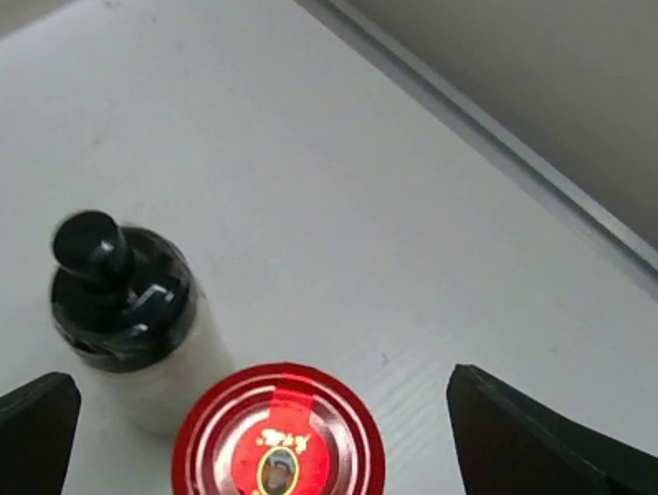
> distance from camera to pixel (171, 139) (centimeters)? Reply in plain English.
The distance from the camera to pixel (171, 139) is 44.1 centimeters.
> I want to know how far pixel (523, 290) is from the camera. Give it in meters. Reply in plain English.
Looking through the camera, pixel (523, 290) is about 0.377 meters away.
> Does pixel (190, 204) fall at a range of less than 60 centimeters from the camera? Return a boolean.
True
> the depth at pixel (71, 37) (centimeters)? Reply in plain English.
The camera is separated from pixel (71, 37) by 49.8 centimeters.
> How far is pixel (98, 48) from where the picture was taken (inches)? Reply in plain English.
The depth of pixel (98, 48) is 19.3 inches.
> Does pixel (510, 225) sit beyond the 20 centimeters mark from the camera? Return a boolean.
True
